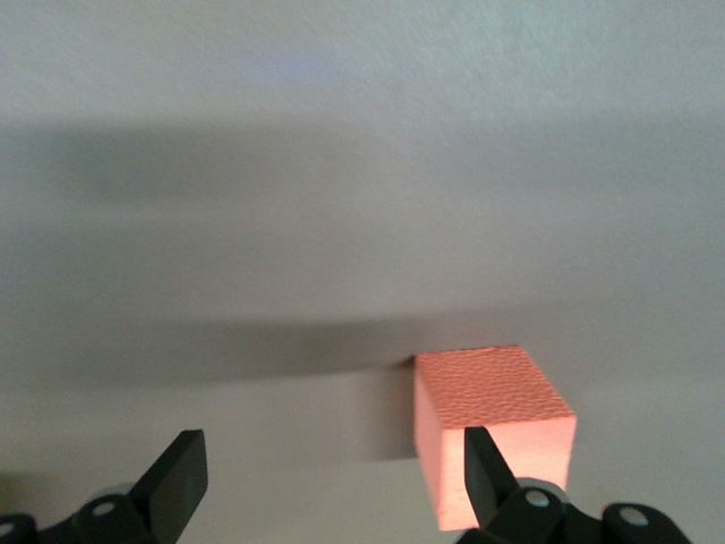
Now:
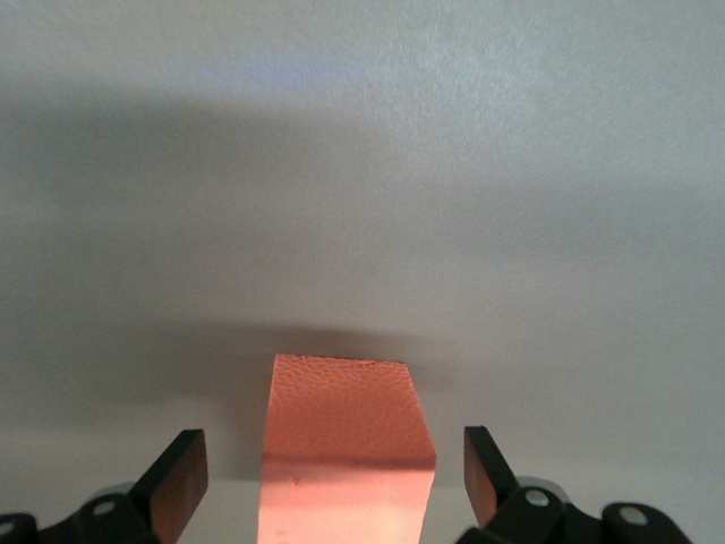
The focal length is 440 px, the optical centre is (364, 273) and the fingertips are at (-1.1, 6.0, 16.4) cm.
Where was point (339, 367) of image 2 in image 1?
[469, 357]
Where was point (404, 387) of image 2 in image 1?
[528, 365]
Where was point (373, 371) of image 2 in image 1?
[497, 356]
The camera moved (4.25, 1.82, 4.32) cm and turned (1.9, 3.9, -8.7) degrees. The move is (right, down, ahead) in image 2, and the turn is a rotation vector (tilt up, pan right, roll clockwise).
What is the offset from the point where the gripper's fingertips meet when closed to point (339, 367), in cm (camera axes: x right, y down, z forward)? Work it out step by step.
Same point in image 1: (469, 357)
Lens distortion: small
Without the rotation = (469, 357) rotated by (-1.9, -3.9, 8.7) degrees = (424, 384)
Parallax in x = 424 - 339 = 85 px
Pixels from centre = 424 - 364 = 60 px
Depth = (focal length * move right - pixels from centre * move ahead) / parallax = (440 * 4.25 - 60 * 4.32) / 85 = (1870 - 259.2) / 85 = 1610.8 / 85 = 19.0 cm
Right of the camera = (x - centre x) * depth / focal length = (339 - 364) * 19.0 / 440 = -1.1 cm
Down from the camera = (y - centre y) * depth / focal length = (367 - 273) * 19.0 / 440 = 4.1 cm
From the fingertips = (right, down, depth) - fingertips = (-1.1, 4.1, 19.0) - (-1.1, 6.0, 16.4) = (0.0, -1.9, 2.6) cm
Would closing now pinch that exact spot? no
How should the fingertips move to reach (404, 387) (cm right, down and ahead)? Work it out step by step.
Same point in image 1: (528, 365)
Lens distortion: small
Without the rotation = (528, 365) rotated by (-1.9, -3.9, 8.7) degrees = (479, 399)
Parallax in x = 479 - 404 = 75 px
Pixels from centre = 479 - 364 = 115 px
Depth = (focal length * move right - pixels from centre * move ahead) / parallax = (440 * 4.25 - 115 * 4.32) / 75 = (1870 - 496.8) / 75 = 1373.2 / 75 = 18.3 cm
Right of the camera = (x - centre x) * depth / focal length = (404 - 364) * 18.3 / 440 = 1.7 cm
Down from the camera = (y - centre y) * depth / focal length = (387 - 273) * 18.3 / 440 = 4.7 cm
From the fingertips = (right, down, depth) - fingertips = (1.7, 4.7, 18.3) - (-1.1, 6.0, 16.4) = (2.8, -1.3, 1.9) cm
Would closing now pinch that exact spot? no
